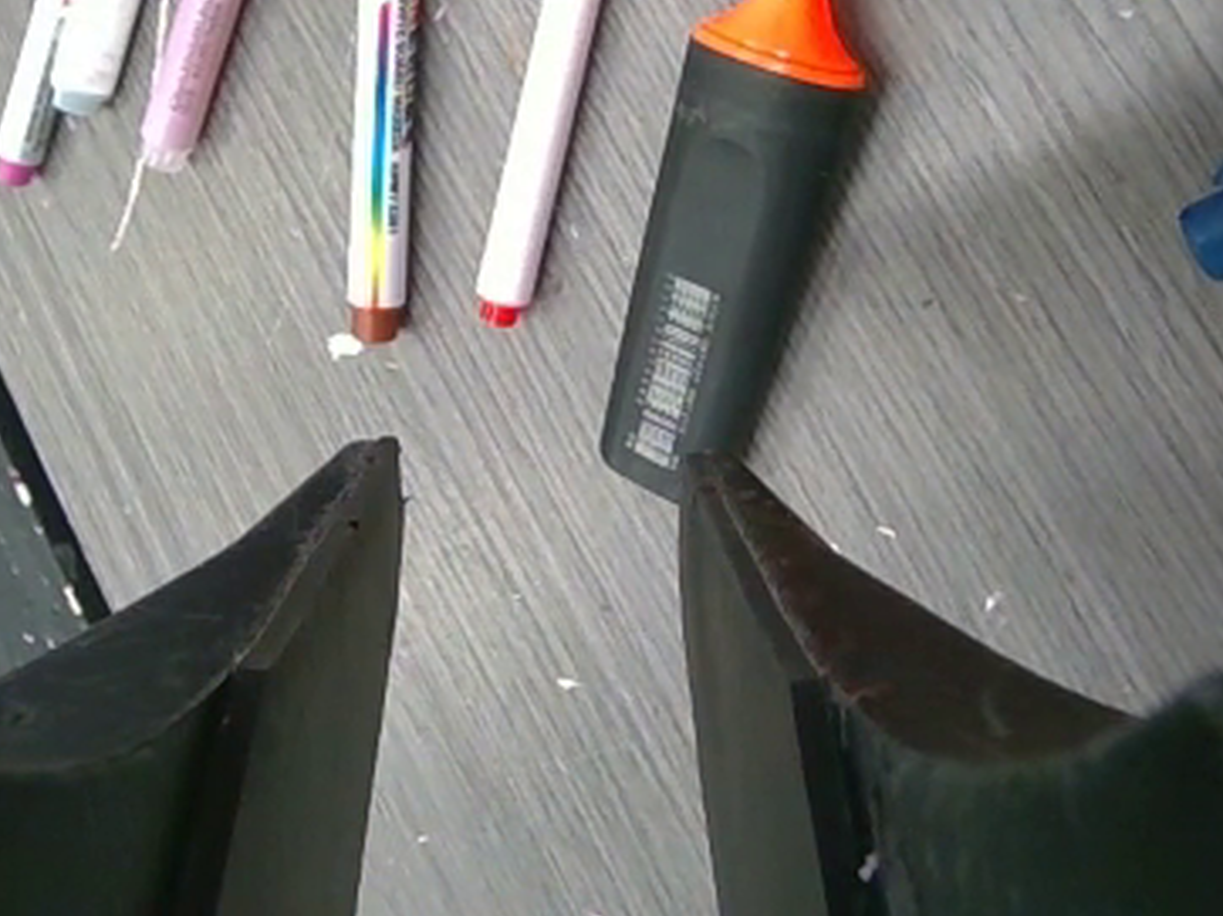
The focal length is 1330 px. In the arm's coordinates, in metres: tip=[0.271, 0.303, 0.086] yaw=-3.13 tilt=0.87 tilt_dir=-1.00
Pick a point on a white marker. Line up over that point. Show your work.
White marker: at (569, 5)
Spot straight below the gripper: (777, 366)
Error right in the picture ≈ -0.036 m
Error up in the picture ≈ 0.055 m
Picture right, in the arm's axes = (cos(yaw), sin(yaw)) = (cos(-3.13), sin(-3.13)) = (-1.000, -0.012)
Picture up, in the arm's axes = (-sin(yaw), cos(yaw)) = (0.012, -1.000)
Move = error right · picture right + error up · picture up = -0.036 · (-1.000, -0.012) + 0.055 · (0.012, -1.000) = (0.037, -0.055) m
Target = tip + move = (0.271, 0.303) + (0.037, -0.055) = (0.308, 0.248) m
Length of the move = √(0.037² + (-0.055)²) = 0.066 m
Lined up already (within 0.02 m)? 0.066 ≥ 0.02, so no
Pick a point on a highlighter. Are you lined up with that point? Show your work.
Highlighter: at (771, 89)
Spot straight below the gripper: (777, 366)
Error right in the picture ≈ 0.003 m
Error up in the picture ≈ 0.042 m
Picture right, in the arm's axes = (cos(yaw), sin(yaw)) = (cos(-3.13), sin(-3.13)) = (-1.000, -0.012)
Picture up, in the arm's axes = (-sin(yaw), cos(yaw)) = (0.012, -1.000)
Move = error right · picture right + error up · picture up = 0.003 · (-1.000, -0.012) + 0.042 · (0.012, -1.000) = (-0.002, -0.042) m
Target = tip + move = (0.271, 0.303) + (-0.002, -0.042) = (0.269, 0.261) m
Length of the move = √((-0.002)² + (-0.042)²) = 0.042 m
Lined up (within 0.02 m)? 0.042 ≥ 0.02, so no
